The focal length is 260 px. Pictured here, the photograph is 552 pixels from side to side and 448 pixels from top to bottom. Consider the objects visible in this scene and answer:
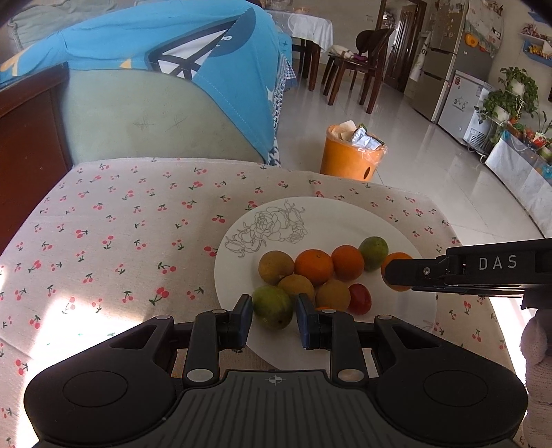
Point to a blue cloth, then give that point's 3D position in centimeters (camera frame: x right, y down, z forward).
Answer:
[165,37], at (-13.0, -23.4, 20.9)

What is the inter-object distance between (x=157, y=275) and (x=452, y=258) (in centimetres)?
22.1

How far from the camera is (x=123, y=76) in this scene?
23.7 centimetres

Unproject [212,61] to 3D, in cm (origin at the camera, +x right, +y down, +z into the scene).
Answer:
(-7.5, -20.5, 23.9)

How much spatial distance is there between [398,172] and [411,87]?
9.064ft

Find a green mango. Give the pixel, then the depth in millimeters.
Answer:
(272, 306), 148 millimeters

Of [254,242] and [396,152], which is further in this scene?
[396,152]

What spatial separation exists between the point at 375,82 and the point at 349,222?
2049 mm

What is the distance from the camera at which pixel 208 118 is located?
29.2cm

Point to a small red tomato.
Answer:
[360,298]

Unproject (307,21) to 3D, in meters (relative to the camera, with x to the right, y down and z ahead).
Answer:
(0.266, -1.914, 1.649)

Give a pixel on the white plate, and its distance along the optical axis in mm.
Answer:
(311, 213), 283 mm

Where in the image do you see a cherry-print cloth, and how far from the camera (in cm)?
(121, 221), 24.6 cm

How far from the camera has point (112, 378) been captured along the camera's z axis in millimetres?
52

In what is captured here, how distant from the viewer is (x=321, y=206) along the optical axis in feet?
0.954

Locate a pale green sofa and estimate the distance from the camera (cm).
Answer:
(137,116), 28.1 cm

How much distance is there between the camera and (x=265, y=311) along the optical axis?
14.9 cm

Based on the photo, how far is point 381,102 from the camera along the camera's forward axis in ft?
8.130

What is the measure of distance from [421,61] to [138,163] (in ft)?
12.089

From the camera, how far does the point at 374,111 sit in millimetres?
2057

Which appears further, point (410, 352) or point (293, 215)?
point (293, 215)

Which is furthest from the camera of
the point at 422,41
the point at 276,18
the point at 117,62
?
the point at 422,41

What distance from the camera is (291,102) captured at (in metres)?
1.787
